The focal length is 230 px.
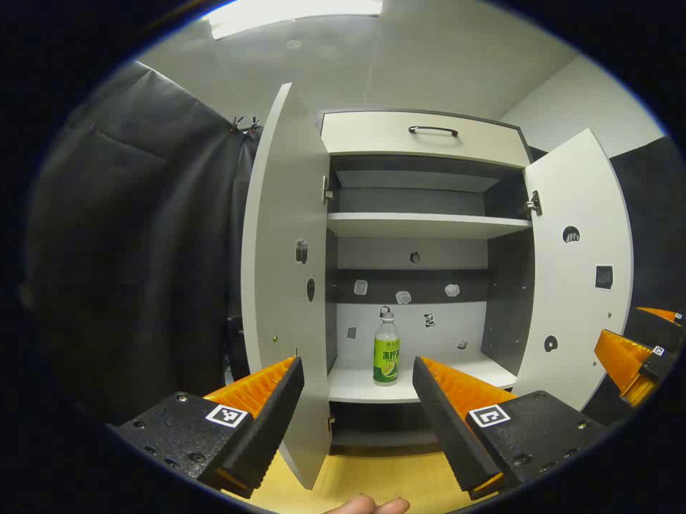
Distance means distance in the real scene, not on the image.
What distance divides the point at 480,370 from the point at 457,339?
15.2 centimetres

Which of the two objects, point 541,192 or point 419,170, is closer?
point 541,192

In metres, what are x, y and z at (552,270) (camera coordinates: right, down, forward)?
(0.392, 0.026, 0.295)

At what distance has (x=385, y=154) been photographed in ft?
1.40

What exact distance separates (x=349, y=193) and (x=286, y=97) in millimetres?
481

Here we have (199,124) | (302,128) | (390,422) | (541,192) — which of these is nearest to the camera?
(302,128)

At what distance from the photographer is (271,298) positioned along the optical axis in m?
0.20

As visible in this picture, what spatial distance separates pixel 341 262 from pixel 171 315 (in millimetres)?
524

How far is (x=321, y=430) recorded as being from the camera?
31.5 cm

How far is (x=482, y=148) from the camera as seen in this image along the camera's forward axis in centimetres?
38.3

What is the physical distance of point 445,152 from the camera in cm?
39.6

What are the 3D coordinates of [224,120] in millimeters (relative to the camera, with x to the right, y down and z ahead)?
(-499, -630, 676)

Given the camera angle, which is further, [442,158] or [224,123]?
[224,123]

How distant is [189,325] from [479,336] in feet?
2.92

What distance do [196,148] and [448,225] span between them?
810 millimetres

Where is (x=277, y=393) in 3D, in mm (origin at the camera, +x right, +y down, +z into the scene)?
(-37, 82, 98)

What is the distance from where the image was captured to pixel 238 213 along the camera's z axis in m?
0.77

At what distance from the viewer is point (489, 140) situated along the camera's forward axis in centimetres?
38.2

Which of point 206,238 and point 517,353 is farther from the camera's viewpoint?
point 206,238

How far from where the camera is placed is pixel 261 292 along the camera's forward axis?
0.18 metres

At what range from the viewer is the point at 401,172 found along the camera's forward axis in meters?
0.52

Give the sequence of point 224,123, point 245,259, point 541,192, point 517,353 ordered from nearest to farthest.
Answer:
1. point 245,259
2. point 541,192
3. point 517,353
4. point 224,123

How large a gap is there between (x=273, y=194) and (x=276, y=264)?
7.7cm
